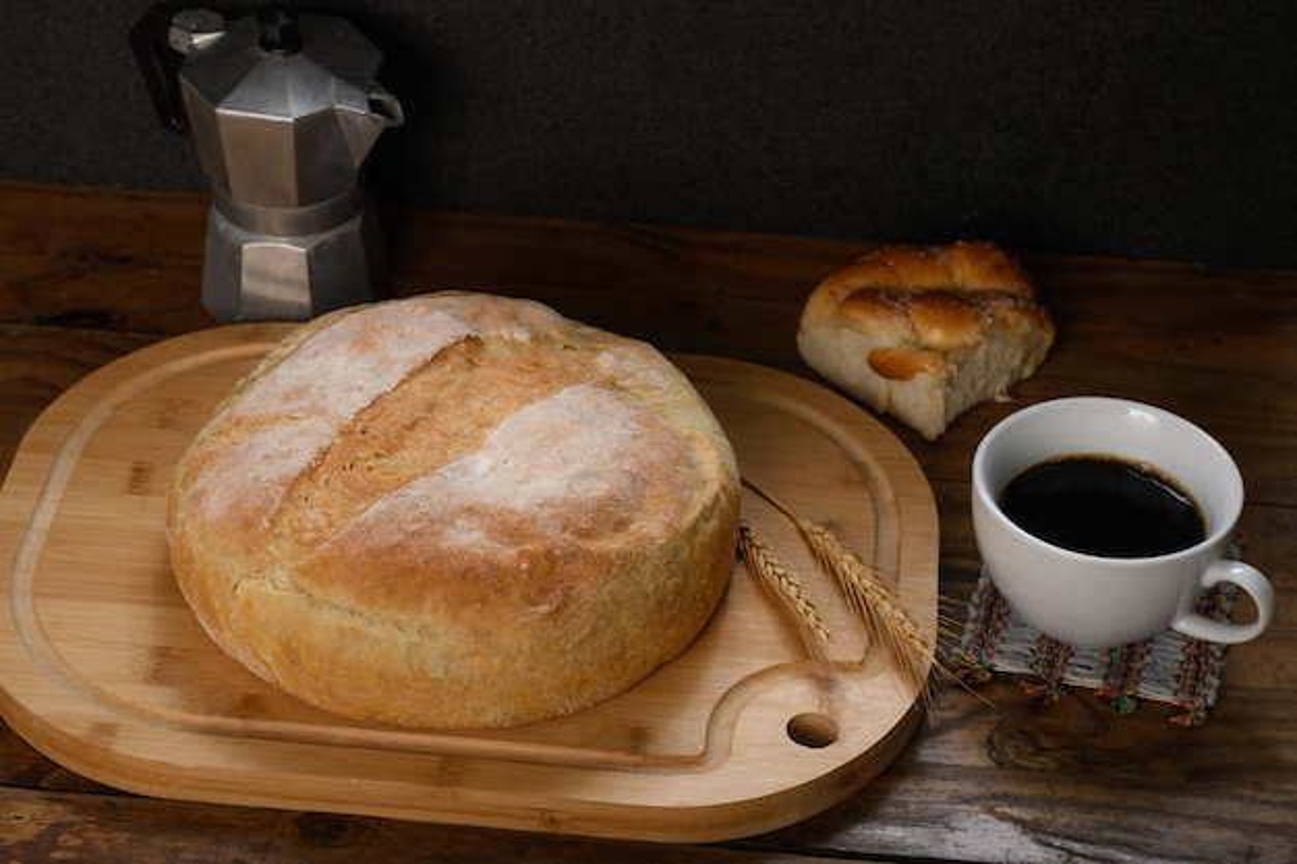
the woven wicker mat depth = 97.0 cm
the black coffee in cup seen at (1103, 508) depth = 96.2 cm
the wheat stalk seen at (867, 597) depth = 96.6 cm
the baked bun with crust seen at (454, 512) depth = 91.9 cm
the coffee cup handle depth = 94.9 cm
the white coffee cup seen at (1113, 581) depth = 92.2 cm
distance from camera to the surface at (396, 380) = 97.8 cm
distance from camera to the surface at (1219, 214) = 118.8 cm
